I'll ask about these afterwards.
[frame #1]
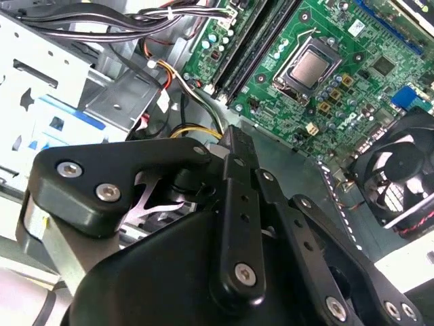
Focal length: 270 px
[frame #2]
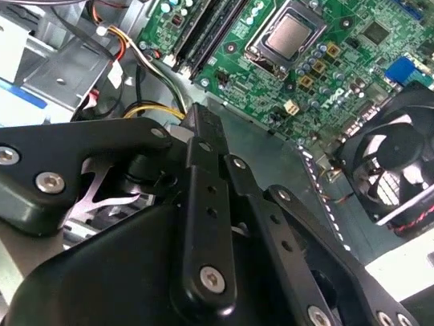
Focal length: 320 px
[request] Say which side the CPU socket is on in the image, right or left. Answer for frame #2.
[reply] right
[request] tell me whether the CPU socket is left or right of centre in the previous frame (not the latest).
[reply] right
